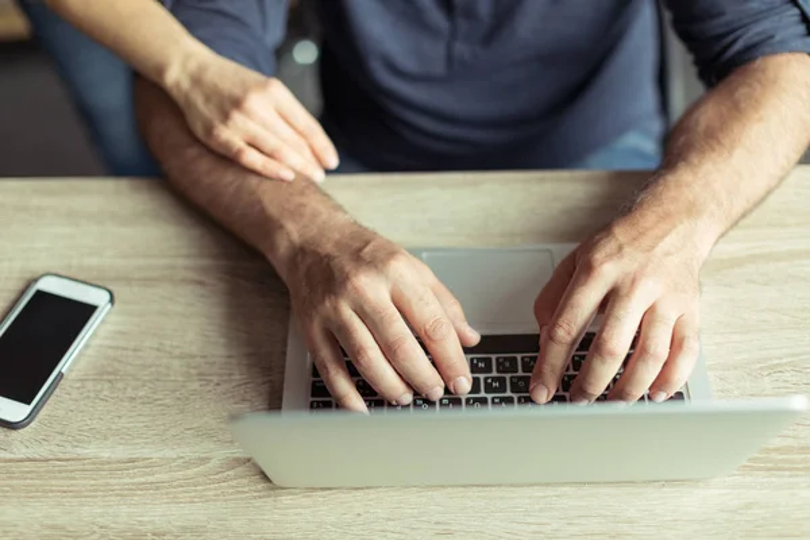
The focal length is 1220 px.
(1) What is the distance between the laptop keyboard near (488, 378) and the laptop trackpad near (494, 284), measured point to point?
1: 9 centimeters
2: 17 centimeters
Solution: 1: 9 centimeters
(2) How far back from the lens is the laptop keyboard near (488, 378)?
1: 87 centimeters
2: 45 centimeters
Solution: 1: 87 centimeters
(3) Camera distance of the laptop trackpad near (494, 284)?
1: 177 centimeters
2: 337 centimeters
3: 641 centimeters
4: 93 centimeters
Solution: 4: 93 centimeters
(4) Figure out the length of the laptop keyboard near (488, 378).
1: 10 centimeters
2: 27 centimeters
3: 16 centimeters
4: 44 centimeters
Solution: 2: 27 centimeters
